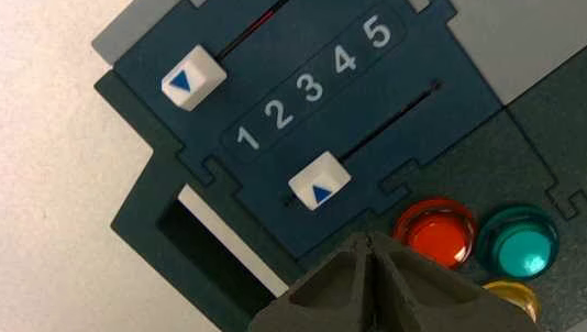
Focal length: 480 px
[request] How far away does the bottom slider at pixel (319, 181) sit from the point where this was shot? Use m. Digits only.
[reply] 0.165
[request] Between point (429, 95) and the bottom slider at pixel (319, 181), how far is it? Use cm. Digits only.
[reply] 5.0
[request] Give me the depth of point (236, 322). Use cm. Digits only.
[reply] 20.3
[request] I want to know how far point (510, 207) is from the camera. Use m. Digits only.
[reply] 0.176
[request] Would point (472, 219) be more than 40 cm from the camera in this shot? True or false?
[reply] false
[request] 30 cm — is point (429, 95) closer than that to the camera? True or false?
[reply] true
